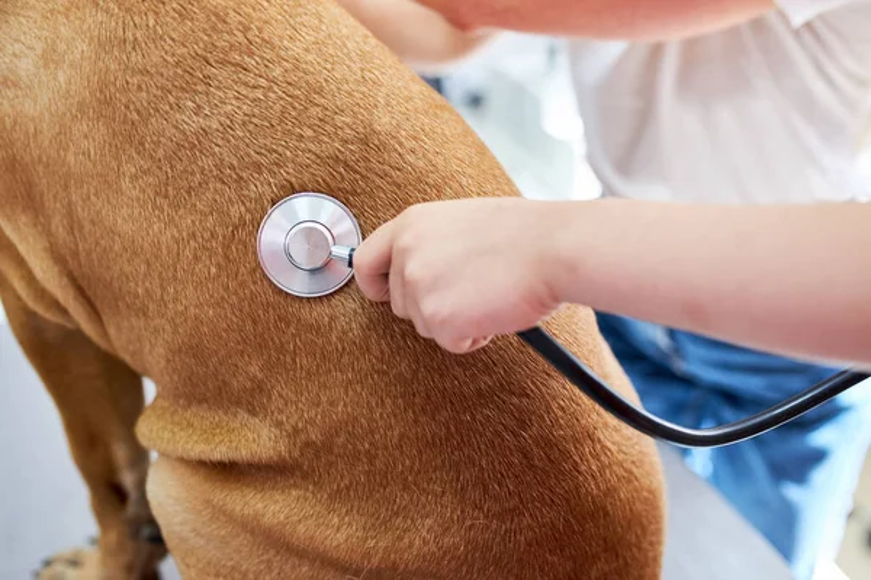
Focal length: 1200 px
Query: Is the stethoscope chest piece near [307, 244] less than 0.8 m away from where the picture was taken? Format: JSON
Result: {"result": true}
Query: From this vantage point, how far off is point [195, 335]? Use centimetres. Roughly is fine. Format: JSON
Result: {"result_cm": 55}
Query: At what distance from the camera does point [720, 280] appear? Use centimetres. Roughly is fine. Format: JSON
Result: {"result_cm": 39}
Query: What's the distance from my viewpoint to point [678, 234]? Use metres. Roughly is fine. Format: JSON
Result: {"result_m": 0.40}
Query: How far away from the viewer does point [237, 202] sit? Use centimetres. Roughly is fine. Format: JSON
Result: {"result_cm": 53}
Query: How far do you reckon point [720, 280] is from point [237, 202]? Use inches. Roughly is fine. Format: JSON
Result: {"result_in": 9}
